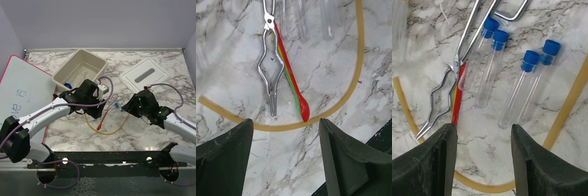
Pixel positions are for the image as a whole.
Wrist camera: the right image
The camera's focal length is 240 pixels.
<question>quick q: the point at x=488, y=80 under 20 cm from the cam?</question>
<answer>no</answer>
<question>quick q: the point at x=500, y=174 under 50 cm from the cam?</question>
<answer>yes</answer>
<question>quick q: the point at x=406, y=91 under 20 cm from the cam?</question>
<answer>no</answer>
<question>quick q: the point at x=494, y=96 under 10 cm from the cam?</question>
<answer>no</answer>
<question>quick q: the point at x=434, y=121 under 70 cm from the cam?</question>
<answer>yes</answer>
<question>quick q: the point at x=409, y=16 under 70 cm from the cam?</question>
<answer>yes</answer>
